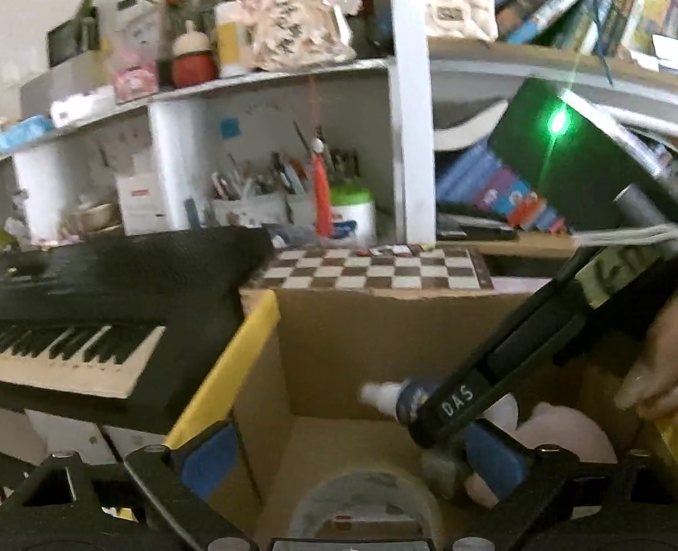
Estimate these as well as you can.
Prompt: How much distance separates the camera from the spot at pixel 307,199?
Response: I'd estimate 72.4 cm.

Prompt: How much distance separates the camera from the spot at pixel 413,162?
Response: I'd estimate 51.9 cm.

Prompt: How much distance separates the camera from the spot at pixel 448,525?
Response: I'd estimate 21.0 cm.

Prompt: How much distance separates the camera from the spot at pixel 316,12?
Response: I'd estimate 44.9 cm.

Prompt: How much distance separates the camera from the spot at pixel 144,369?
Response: I'd estimate 38.5 cm.

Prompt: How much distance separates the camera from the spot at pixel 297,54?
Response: I'd estimate 47.5 cm.

